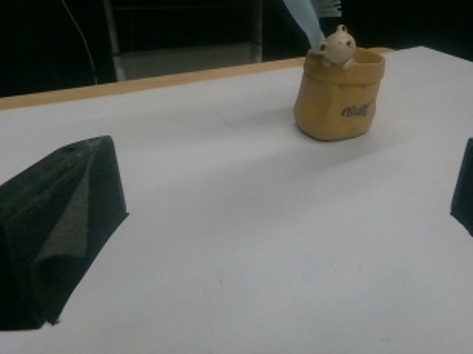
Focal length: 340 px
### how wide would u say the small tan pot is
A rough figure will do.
11 centimetres

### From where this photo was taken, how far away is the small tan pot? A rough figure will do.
46 centimetres

